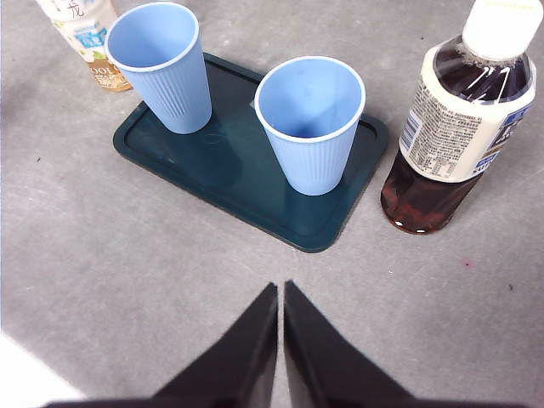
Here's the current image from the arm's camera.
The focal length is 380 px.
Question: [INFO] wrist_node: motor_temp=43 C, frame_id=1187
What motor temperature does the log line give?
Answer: 43 C

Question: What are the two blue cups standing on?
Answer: A dark green tray

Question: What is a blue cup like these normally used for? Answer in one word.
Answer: Drinking

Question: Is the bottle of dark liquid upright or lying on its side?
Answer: The bottle is upright.

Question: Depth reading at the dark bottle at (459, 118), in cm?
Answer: ~20.0 centimeters

